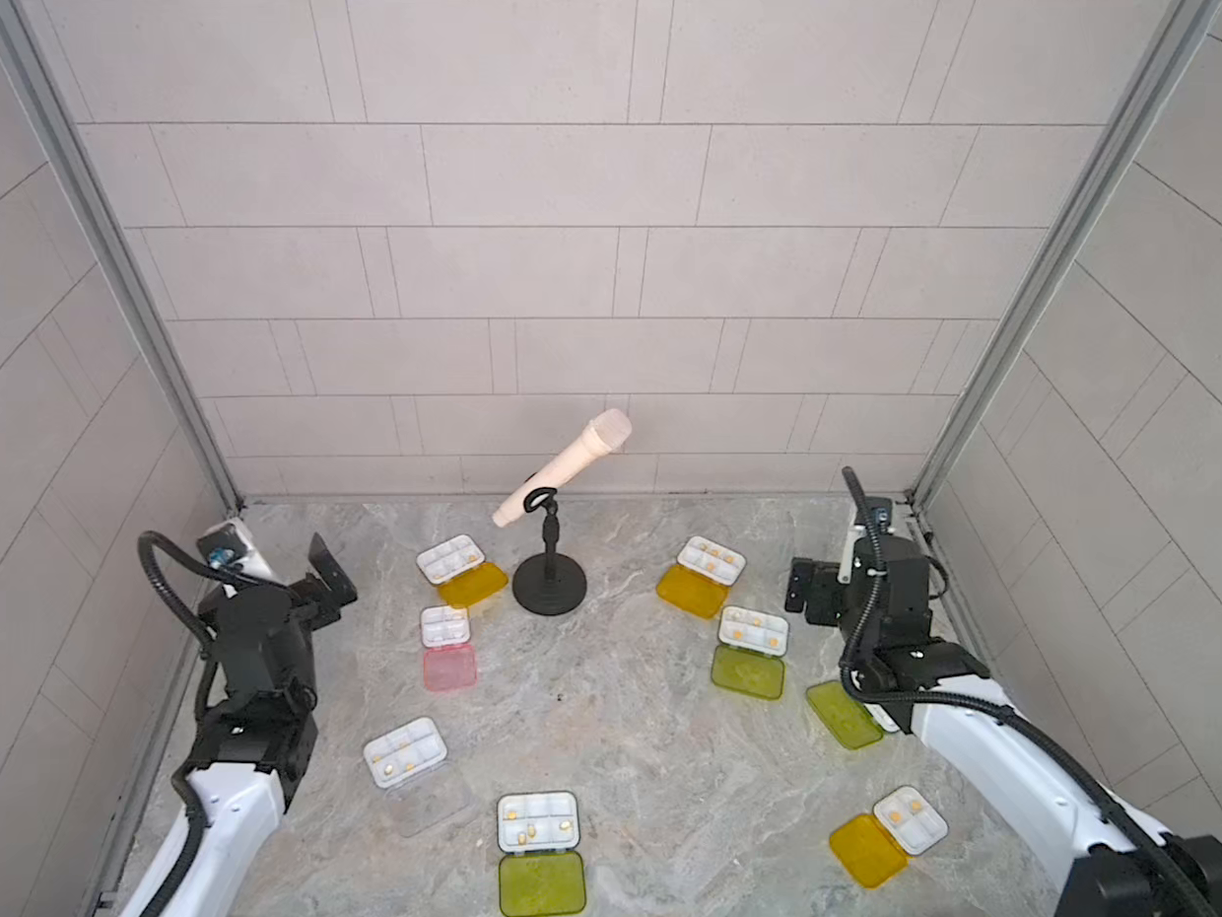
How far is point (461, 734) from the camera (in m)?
0.950
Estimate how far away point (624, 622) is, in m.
1.069
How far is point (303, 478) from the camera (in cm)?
124.0
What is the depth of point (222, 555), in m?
0.631
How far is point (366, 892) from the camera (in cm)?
82.5
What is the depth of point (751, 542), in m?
1.173
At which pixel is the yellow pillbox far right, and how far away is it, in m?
(699, 581), 1.101 m
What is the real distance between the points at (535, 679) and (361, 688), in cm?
23.8
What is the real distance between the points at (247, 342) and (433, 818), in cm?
70.3
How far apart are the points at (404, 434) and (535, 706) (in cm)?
49.2
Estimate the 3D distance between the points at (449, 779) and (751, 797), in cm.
37.6
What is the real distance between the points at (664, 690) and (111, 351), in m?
0.865
